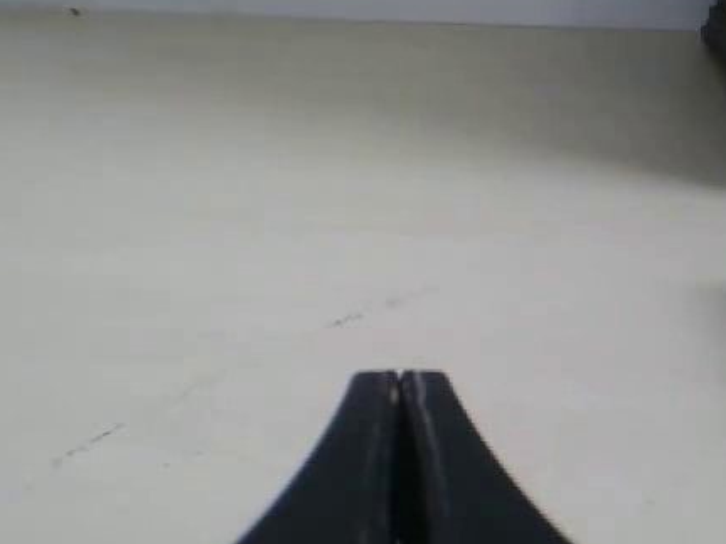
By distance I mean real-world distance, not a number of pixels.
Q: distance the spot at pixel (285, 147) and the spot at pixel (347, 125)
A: 1.9 inches
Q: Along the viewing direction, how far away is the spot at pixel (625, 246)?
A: 16.9 inches
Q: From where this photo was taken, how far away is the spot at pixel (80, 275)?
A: 16.2 inches
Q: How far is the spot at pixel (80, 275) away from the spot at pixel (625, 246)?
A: 10.9 inches
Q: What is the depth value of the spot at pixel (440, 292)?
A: 15.8 inches
